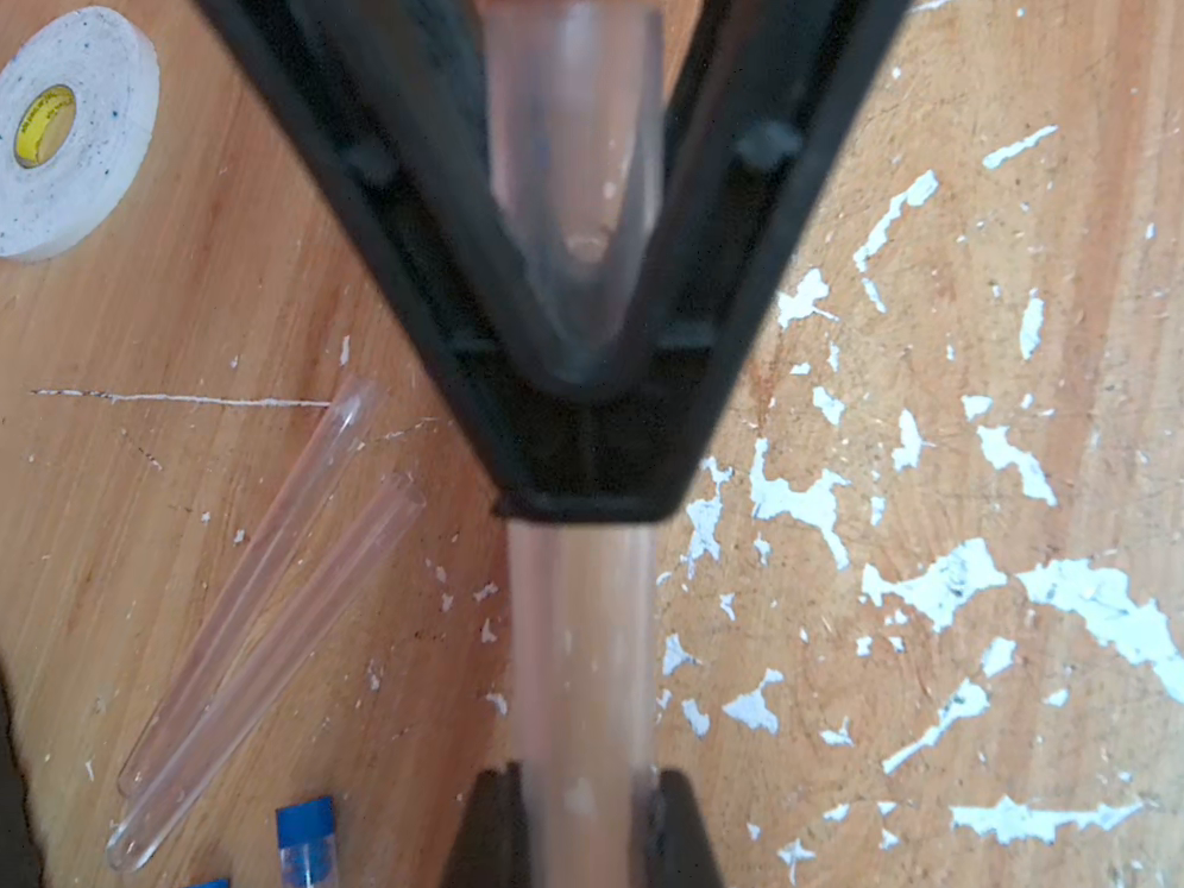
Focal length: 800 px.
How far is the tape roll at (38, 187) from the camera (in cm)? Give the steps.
Real size ≈ 12.0 cm
Edge pixels: (0, 255), (120, 16)
Size in the image = √((120 - 0)² + (255 - 16)²) = 267 px
Depth = focal length × real size / size in the image = 800 × 12.0 / 267 = 36.0 cm
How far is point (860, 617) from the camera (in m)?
0.20
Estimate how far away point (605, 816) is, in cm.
8.6
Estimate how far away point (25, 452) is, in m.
0.34
